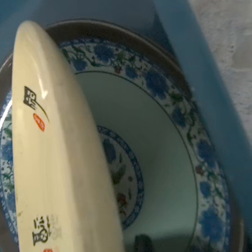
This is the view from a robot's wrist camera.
What is the Euclidean distance between the spot at pixel (127, 168) and the blue floral plate at (162, 131)? Round it. -> about 3 cm
Quick check: how far is the spot at pixel (129, 155) from the spot at pixel (156, 59)? Round it. -> about 5 cm
Depth estimate for the spot at pixel (174, 35), please. Round it. -> about 8 cm
The blue floral plate at (162, 131) — depth? Round it. -> about 14 cm
